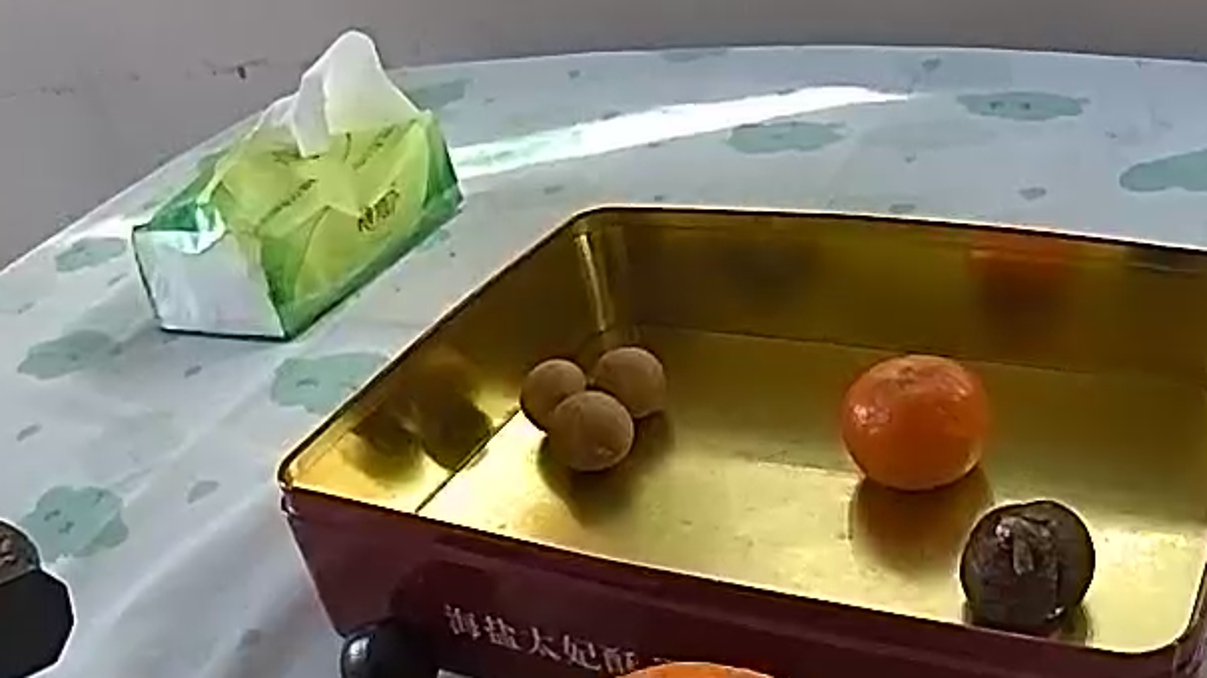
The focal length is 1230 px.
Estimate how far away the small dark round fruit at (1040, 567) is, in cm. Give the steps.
True size: about 3.3 cm
Endpoints: (960, 567), (1094, 567)
Apparent size = 1094 - 960 = 134 px
Depth = focal length * true size / apparent size = 1230 * 3.3 / 134 = 30.3 cm
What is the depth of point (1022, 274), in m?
0.372
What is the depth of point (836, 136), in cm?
59.2
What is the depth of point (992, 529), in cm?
29.7
